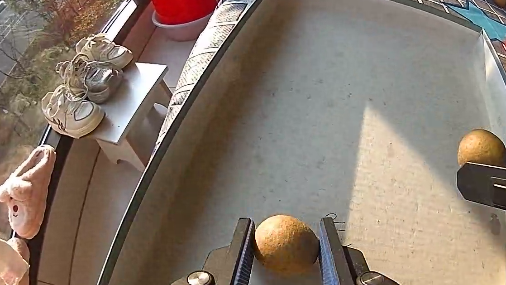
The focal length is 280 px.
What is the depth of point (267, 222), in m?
0.112
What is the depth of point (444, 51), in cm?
22.5
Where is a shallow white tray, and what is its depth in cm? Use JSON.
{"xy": [340, 99], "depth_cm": 18.1}
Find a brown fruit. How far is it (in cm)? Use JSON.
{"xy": [287, 246], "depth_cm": 10.3}
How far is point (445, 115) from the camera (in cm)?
18.0
